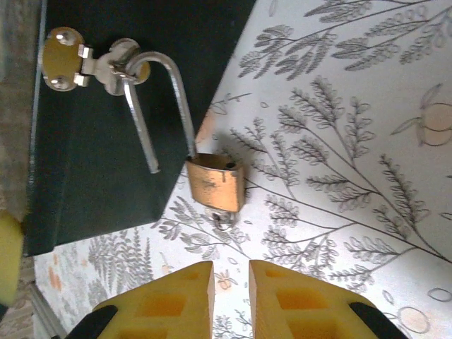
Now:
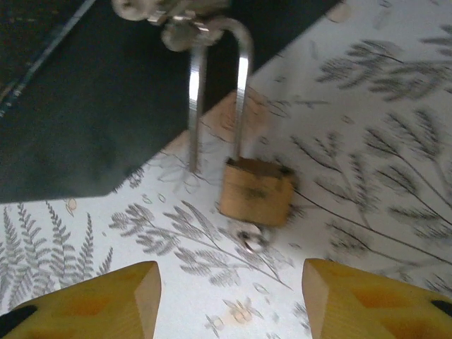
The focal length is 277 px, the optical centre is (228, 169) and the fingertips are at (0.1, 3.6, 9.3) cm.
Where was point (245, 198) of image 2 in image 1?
[203, 189]
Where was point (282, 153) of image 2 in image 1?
[227, 145]
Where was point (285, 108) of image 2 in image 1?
[223, 106]
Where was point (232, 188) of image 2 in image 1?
[195, 181]
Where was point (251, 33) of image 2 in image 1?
[166, 54]
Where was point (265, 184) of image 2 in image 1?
[212, 176]
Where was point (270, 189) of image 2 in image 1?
[216, 179]
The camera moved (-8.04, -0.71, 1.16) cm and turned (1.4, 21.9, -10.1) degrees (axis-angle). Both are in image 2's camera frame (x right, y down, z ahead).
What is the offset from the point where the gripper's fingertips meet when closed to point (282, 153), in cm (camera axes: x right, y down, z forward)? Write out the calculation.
Match in image 1: (227, 145)
Lens distortion: small
Without the rotation = (227, 145) rotated by (-1.4, -21.9, 10.1) degrees = (120, 141)
Parallax in x = 120 - 282 = -162 px
Pixels from centre = 120 - 228 = -108 px
Depth = (focal length * move right - pixels from centre * move ahead) / parallax = (277 * (-8.04) - (-108) * 1.16) / (-162) = (-2227.08 - (-125.28)) / (-162) = -2101.8 / (-162) = 13.0 cm
Right of the camera = (x - centre x) * depth / focal length = (282 - 228) * 13.0 / 277 = 2.5 cm
Down from the camera = (y - centre y) * depth / focal length = (153 - 169) * 13.0 / 277 = -0.8 cm
From the fingertips = (right, down, depth) - fingertips = (2.5, -0.8, 13.0) - (0.1, 3.6, 9.3) = (2.4, -4.4, 3.7) cm
Between the fingers? no
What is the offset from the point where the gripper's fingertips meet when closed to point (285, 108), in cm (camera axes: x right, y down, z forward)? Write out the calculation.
Match in image 1: (223, 106)
Lens distortion: small
Without the rotation = (223, 106) rotated by (-1.4, -21.9, 10.1) degrees = (124, 99)
Parallax in x = 124 - 285 = -161 px
Pixels from centre = 124 - 228 = -104 px
Depth = (focal length * move right - pixels from centre * move ahead) / parallax = (277 * (-8.04) - (-104) * 1.16) / (-161) = (-2227.08 - (-120.64)) / (-161) = -2106.44 / (-161) = 13.1 cm
Right of the camera = (x - centre x) * depth / focal length = (285 - 228) * 13.1 / 277 = 2.7 cm
Down from the camera = (y - centre y) * depth / focal length = (108 - 169) * 13.1 / 277 = -2.9 cm
From the fingertips = (right, down, depth) - fingertips = (2.7, -2.9, 13.1) - (0.1, 3.6, 9.3) = (2.6, -6.5, 3.8) cm
Between the fingers? no
